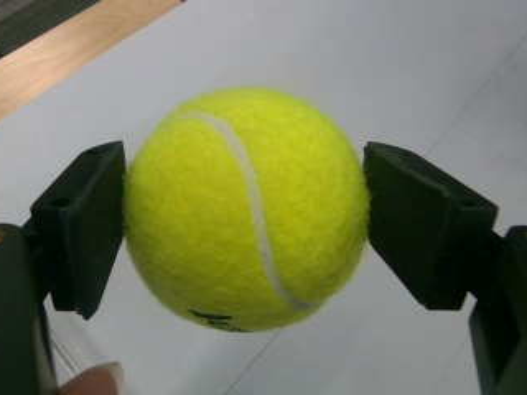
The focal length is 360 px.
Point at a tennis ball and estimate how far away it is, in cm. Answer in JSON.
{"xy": [246, 195], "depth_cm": 6.4}
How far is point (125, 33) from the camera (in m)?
0.41
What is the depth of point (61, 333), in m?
0.23
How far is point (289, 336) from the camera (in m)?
0.23
